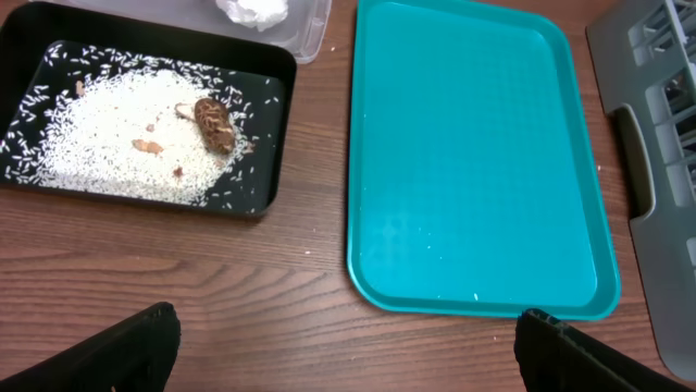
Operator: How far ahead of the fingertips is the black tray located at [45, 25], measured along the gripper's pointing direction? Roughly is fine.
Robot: About 32 centimetres
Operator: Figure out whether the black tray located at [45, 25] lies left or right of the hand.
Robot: Left
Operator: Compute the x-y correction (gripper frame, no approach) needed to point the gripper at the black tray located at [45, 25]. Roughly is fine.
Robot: Left: 30 centimetres and up: 7 centimetres
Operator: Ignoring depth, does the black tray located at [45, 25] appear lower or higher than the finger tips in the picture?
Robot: Higher
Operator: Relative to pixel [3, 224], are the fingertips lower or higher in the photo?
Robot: Lower
